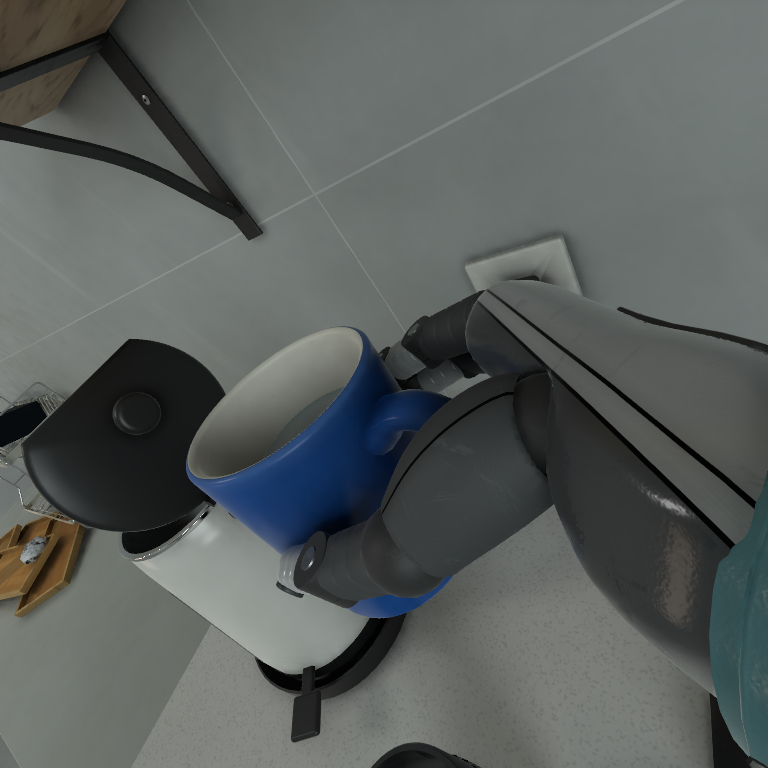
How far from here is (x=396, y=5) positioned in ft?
0.888

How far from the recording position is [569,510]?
71 millimetres

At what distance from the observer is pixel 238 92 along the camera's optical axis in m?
0.350

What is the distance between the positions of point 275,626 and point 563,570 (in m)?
0.232

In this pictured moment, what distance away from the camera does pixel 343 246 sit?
0.428m

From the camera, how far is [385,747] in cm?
33.3

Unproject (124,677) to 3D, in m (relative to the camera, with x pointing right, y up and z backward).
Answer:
(-0.410, -0.464, -0.692)

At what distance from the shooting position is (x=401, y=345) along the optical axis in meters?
0.178

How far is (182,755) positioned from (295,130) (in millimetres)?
578

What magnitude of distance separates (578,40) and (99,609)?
1107 mm

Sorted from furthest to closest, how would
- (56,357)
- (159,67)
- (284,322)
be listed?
(56,357)
(284,322)
(159,67)

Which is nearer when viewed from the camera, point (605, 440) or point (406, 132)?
point (605, 440)

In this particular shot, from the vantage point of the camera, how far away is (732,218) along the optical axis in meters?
0.290

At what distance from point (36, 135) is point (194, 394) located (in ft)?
0.714

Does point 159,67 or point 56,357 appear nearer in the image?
point 159,67

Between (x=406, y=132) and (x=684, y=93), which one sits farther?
(x=406, y=132)

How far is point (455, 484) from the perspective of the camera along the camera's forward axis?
8.6cm

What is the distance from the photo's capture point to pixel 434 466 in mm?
89

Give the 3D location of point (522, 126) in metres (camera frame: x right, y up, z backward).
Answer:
(0.093, 0.173, -0.295)

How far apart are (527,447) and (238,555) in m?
0.283

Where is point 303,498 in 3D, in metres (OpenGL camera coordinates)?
(-0.025, -0.035, -0.133)

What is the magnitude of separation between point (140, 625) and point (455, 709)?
0.667 m

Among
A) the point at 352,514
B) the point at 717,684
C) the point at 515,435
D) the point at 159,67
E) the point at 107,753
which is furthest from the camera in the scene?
the point at 107,753
